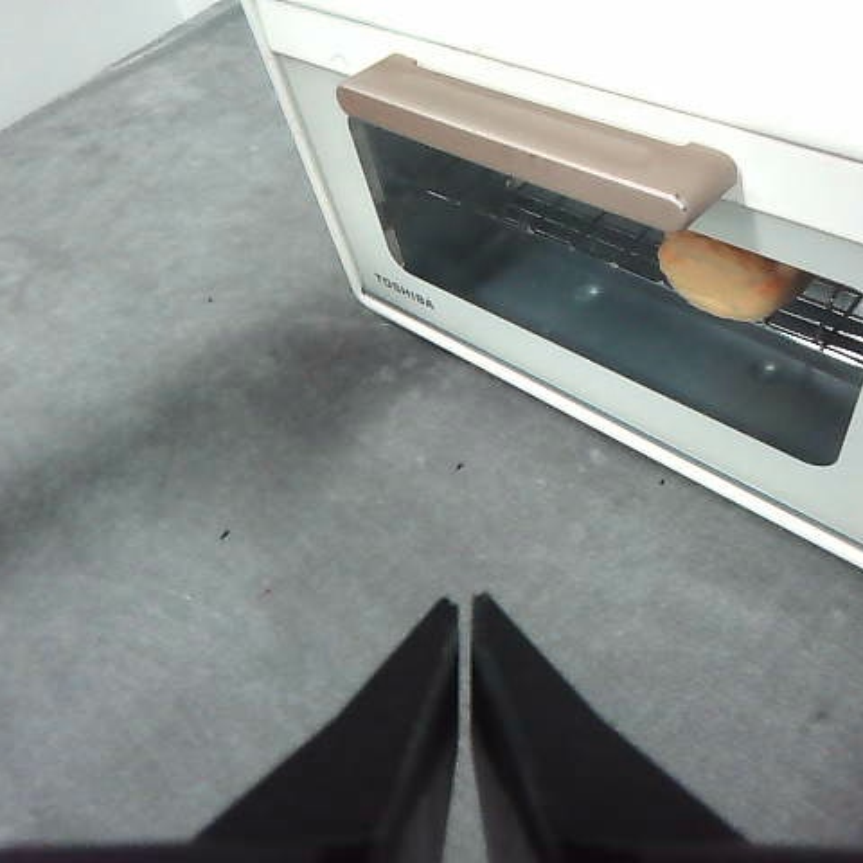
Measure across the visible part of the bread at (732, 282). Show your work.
True size ≈ 5.1 cm
Opposite edges: (658, 258), (787, 301)
Size in pixels = √((787 − 658)² + (301 − 258)²) = 136 px
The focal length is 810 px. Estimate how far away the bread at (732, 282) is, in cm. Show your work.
Depth = focal length × true size ÷ size in pixels = 810 × 5.1 ÷ 136 = 30.4 cm
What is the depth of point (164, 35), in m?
0.761
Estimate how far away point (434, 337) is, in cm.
42.8
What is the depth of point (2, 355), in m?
0.522
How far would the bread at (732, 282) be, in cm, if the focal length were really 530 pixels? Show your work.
Depth = focal length × true size ÷ size in pixels = 530 × 5.1 ÷ 136 = 19.9 cm
